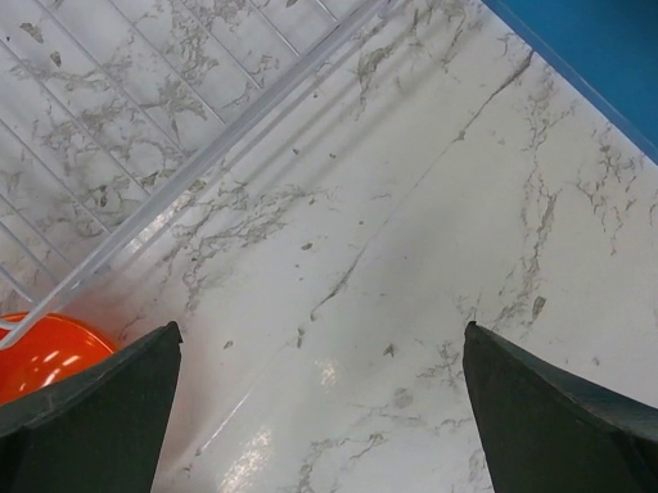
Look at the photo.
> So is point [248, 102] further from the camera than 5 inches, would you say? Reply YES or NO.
YES
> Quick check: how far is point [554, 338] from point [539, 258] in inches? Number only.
2.1
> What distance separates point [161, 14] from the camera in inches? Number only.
12.3
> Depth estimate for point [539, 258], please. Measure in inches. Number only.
12.8
